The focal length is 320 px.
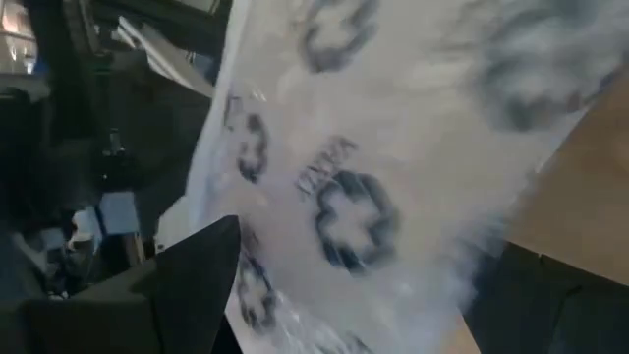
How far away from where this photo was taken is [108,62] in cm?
12.7

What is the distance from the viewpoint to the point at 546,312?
0.06 m

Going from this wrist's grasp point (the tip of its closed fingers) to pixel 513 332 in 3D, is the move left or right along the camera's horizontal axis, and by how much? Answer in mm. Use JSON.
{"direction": "right", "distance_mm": 36}

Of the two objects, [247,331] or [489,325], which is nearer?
[489,325]

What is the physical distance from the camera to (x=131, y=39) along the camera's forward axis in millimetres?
284

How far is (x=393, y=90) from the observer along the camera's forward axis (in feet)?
0.28

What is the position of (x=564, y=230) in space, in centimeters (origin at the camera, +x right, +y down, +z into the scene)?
(8.3, 1.8, 10.4)

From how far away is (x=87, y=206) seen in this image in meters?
0.14

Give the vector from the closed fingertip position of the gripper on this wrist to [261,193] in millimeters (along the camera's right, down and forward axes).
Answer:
(-29, -12, 2)

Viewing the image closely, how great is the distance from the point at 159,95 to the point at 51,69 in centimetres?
3.8

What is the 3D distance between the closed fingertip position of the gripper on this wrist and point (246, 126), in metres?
0.05

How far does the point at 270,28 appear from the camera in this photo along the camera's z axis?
0.11 meters

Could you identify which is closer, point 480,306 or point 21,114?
point 480,306

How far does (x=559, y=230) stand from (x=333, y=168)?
8.0 centimetres

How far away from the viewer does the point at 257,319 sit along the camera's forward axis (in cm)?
11.8

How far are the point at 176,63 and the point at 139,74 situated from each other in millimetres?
186

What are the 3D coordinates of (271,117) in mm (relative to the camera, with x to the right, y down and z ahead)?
(-14, -20, 107)

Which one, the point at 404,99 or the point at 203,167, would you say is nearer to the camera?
the point at 404,99

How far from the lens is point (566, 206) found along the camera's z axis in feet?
0.34

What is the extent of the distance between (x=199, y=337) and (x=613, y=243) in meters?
0.12

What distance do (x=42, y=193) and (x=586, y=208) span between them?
0.20 m

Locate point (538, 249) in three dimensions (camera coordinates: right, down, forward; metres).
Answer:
(0.079, 0.026, 0.110)

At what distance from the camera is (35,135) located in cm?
11.9

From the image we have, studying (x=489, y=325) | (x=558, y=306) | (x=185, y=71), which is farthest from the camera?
(x=185, y=71)

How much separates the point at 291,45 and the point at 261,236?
0.07m

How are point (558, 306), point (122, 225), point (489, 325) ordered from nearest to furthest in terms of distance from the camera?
point (558, 306) → point (489, 325) → point (122, 225)

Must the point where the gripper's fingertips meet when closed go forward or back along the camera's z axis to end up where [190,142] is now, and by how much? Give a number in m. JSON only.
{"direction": "forward", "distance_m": 0.039}
